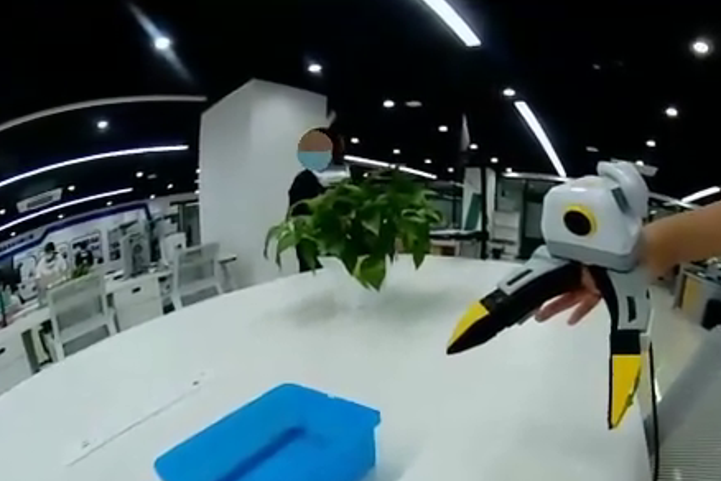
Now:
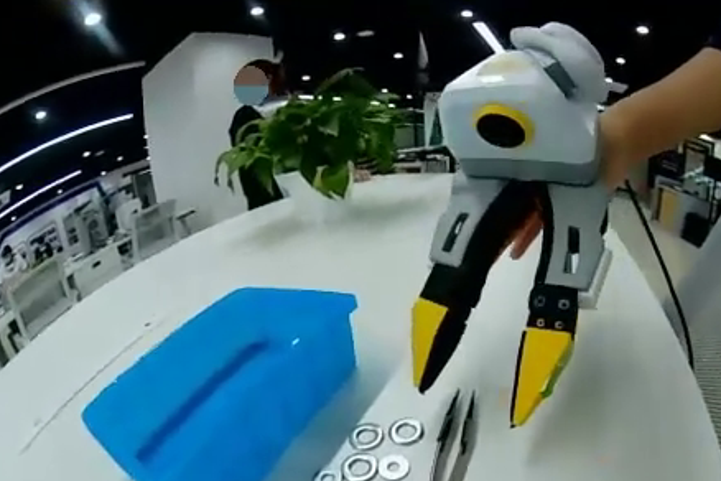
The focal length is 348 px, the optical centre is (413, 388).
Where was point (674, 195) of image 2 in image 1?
[697, 281]
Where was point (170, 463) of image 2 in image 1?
out of view
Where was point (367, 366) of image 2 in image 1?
[381, 469]
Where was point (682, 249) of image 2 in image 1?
[699, 336]
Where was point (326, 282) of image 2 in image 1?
[356, 377]
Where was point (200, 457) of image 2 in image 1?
out of view
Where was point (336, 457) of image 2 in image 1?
out of view
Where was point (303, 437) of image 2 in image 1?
out of view
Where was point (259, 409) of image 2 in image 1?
out of view
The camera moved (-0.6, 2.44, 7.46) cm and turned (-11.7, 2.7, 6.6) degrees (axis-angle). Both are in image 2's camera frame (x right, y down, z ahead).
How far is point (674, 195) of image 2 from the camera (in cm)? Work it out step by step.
Match in image 1: (697, 281)
Lens distortion: too large to triangulate
Depth ≈ 347.9 cm
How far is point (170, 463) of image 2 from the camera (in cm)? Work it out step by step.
Match in image 1: out of view, so can't triangulate
Depth ≈ 17.7 cm
